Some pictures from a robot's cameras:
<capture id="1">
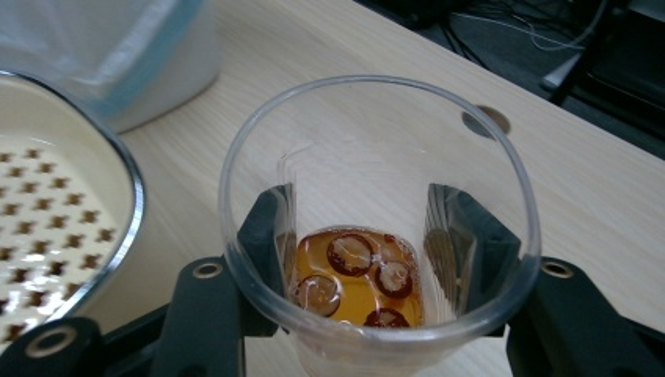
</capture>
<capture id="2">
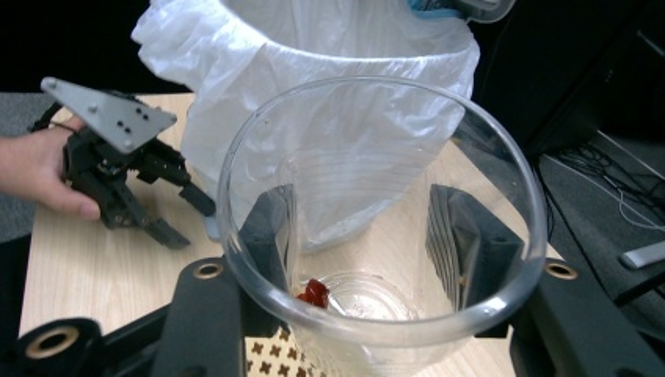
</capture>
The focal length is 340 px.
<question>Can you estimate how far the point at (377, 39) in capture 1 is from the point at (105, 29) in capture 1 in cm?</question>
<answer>As the crow flies, the point at (105, 29) in capture 1 to the point at (377, 39) in capture 1 is 30.4 cm.</answer>
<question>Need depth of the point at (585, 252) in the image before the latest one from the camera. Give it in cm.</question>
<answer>From where the picture was taken, the point at (585, 252) in the image before the latest one is about 26.3 cm away.</answer>
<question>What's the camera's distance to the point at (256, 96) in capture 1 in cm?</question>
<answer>The point at (256, 96) in capture 1 sits 34.7 cm from the camera.</answer>
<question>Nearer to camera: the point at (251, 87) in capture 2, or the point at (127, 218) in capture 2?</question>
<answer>Comparing the point at (251, 87) in capture 2 with the point at (127, 218) in capture 2, the nearer to the camera is the point at (251, 87) in capture 2.</answer>
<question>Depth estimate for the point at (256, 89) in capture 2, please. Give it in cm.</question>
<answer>The distance between the lens and the point at (256, 89) in capture 2 is 21.3 cm.</answer>
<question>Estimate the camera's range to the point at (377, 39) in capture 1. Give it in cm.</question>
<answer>The depth at the point at (377, 39) in capture 1 is 42.9 cm.</answer>
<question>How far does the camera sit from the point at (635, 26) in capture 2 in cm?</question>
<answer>Looking through the camera, the point at (635, 26) in capture 2 is about 120.5 cm away.</answer>
